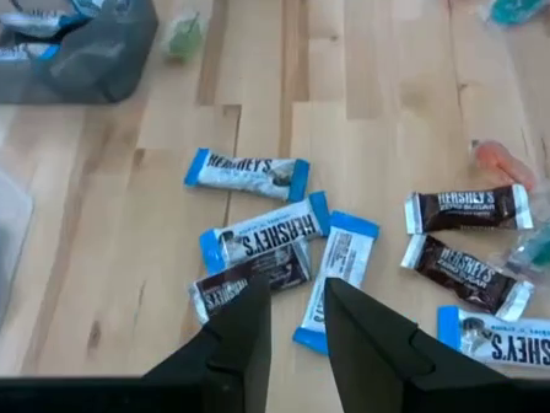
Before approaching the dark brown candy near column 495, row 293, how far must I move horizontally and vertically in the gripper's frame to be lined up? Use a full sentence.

The alignment correction needed for the dark brown candy near column 495, row 293 in the gripper frame is 5.1 inches to the right and 2.5 inches down.

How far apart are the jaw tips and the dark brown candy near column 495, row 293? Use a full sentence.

The distance from the fingertips to the dark brown candy near column 495, row 293 is 7.2 inches.

